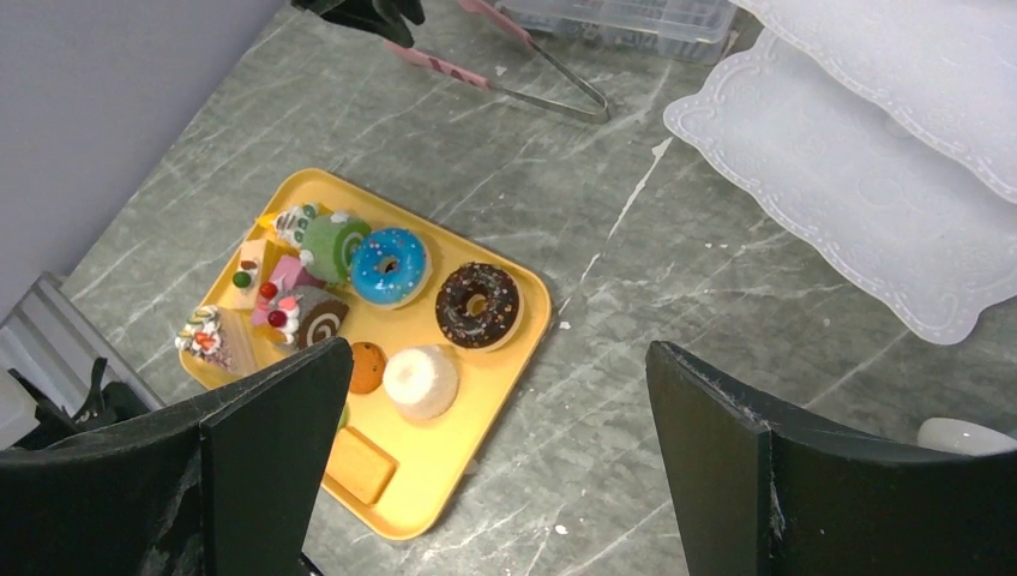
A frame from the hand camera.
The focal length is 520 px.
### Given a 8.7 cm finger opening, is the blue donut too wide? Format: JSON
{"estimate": false}

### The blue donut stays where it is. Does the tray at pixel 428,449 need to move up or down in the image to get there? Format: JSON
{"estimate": "up"}

